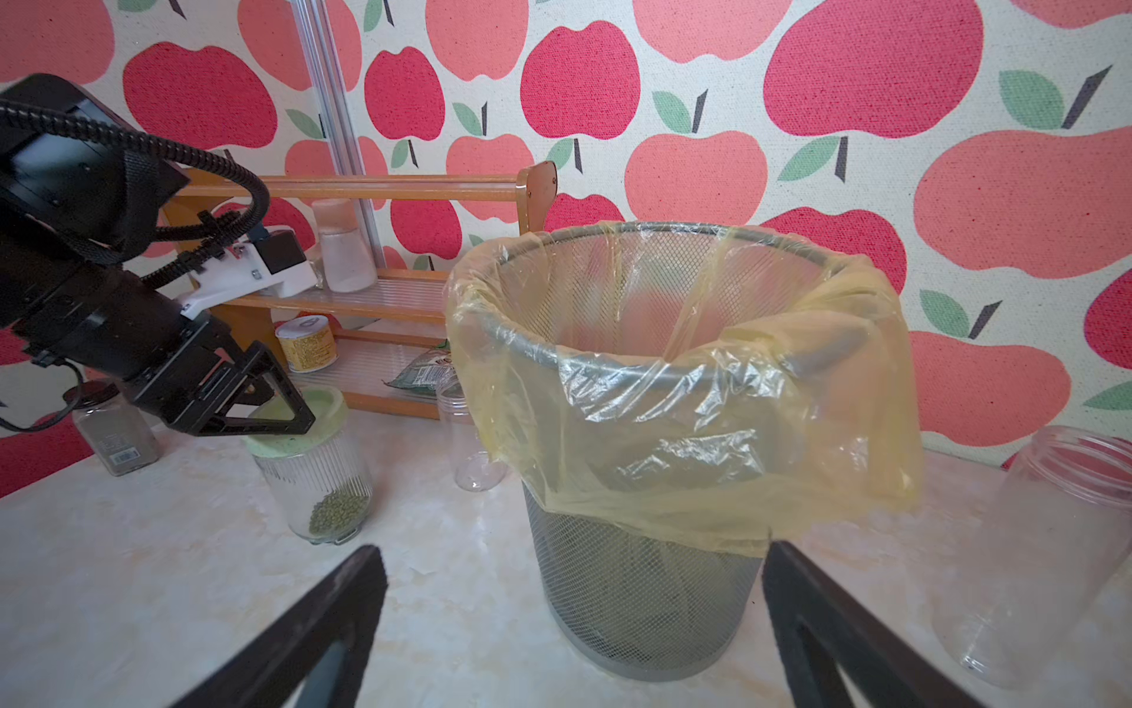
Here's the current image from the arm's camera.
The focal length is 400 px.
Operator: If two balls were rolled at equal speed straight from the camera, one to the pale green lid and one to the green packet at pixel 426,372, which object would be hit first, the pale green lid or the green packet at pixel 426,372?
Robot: The pale green lid.
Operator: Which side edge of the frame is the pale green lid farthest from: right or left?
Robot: Right.
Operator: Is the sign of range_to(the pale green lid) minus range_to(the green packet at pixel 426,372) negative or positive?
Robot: Negative.
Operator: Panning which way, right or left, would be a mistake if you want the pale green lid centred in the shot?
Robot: Right.
